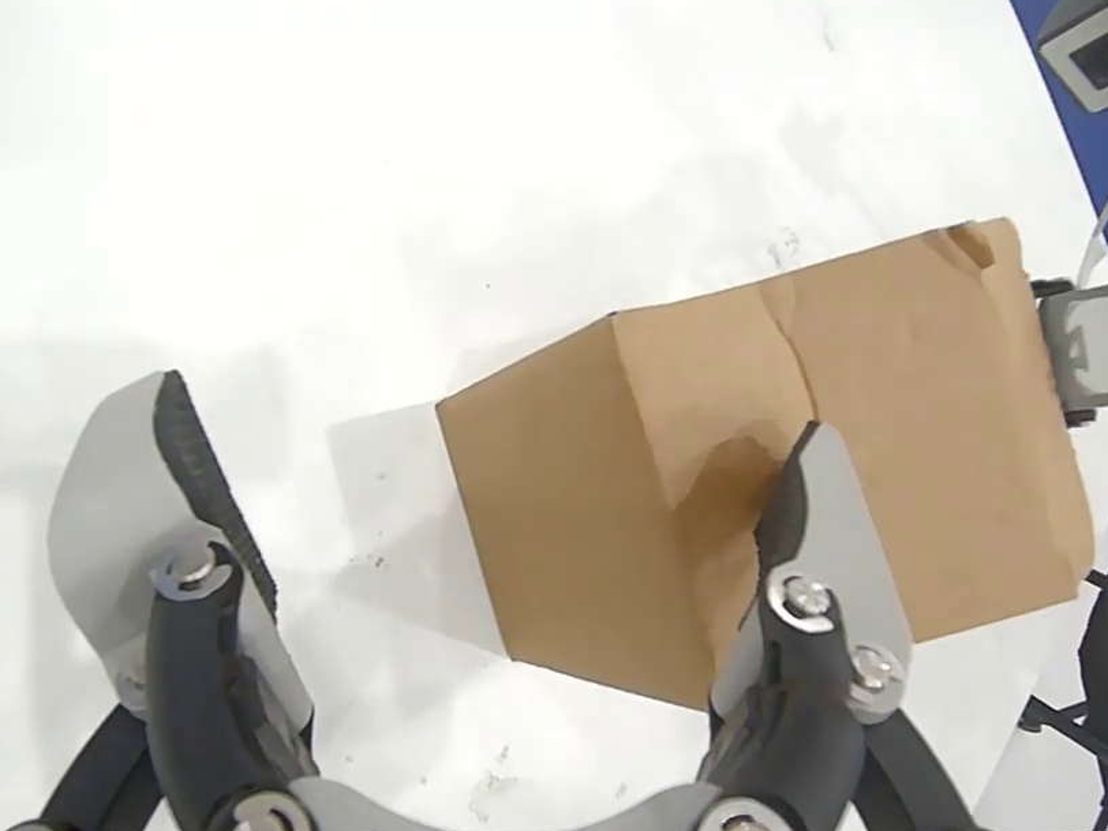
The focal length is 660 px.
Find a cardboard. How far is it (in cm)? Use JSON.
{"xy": [616, 461], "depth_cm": 12.3}
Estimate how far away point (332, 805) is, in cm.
6.2
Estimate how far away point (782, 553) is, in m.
0.095
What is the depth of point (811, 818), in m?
0.064
